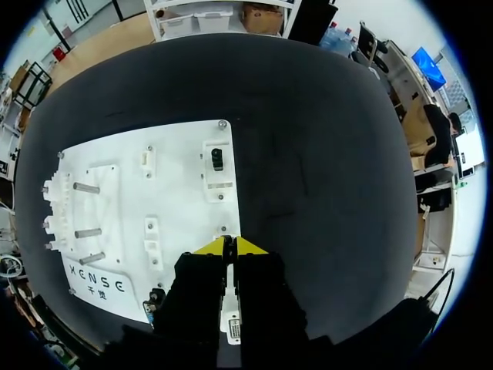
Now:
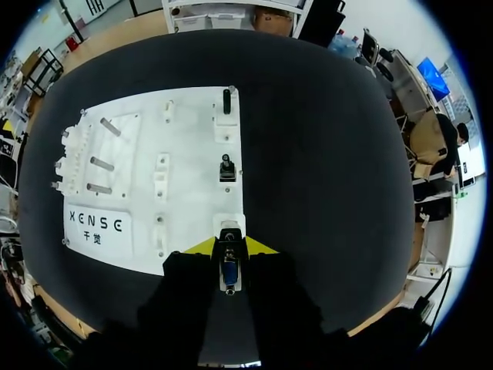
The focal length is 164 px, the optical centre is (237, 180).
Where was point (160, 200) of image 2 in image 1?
[156, 267]
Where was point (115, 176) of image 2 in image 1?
[104, 241]
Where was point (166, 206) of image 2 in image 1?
[164, 273]
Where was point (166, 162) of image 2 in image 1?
[155, 227]
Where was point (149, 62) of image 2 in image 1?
[124, 87]
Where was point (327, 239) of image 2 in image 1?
[331, 282]
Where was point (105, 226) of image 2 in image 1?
[107, 285]
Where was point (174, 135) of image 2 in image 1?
[159, 194]
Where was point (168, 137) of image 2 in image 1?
[152, 196]
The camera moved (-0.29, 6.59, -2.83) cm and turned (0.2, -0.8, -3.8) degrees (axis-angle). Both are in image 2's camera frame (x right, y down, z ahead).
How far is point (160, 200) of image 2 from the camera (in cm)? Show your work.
Match in image 1: (156, 267)
Lens distortion: too large to triangulate
Estimated depth: about 17.1 cm
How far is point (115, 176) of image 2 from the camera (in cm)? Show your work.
Match in image 1: (104, 241)
Lens distortion: too large to triangulate
Estimated depth: about 16.7 cm
